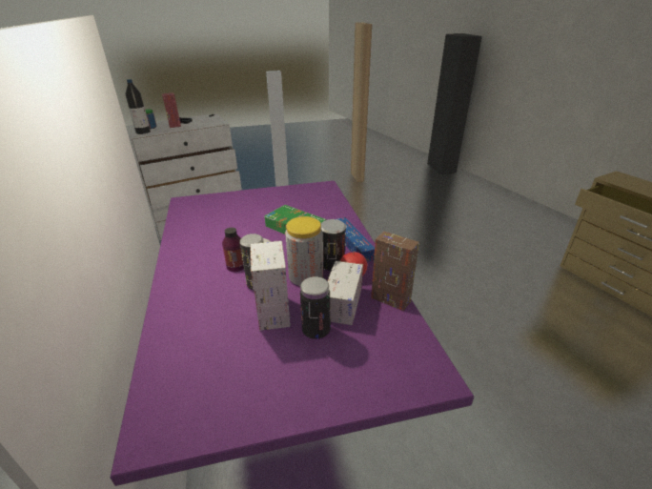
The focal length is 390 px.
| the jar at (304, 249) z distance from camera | 88.7 centimetres |
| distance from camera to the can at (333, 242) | 95.2 centimetres |
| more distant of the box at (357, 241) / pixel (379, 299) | The box at (357, 241) |
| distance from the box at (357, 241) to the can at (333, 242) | 12.7 centimetres |
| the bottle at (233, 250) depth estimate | 97.1 centimetres |
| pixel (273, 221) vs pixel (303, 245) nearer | Pixel (303, 245) |
